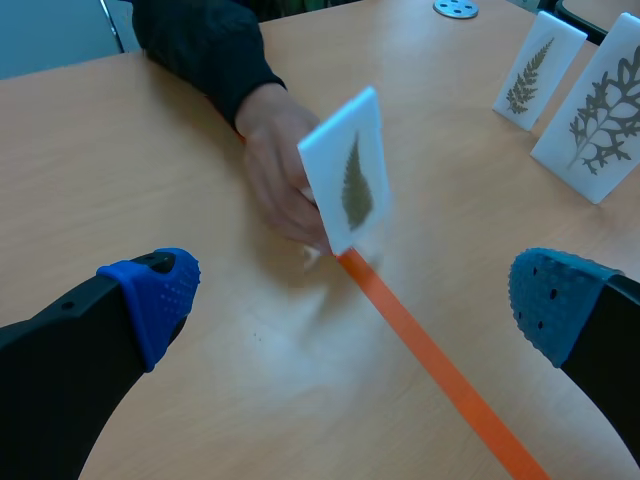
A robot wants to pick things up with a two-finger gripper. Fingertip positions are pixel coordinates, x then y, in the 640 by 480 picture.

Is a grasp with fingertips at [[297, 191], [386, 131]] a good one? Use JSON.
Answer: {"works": true}

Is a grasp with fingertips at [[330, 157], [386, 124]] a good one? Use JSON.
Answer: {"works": false, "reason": "finger_hits_object"}

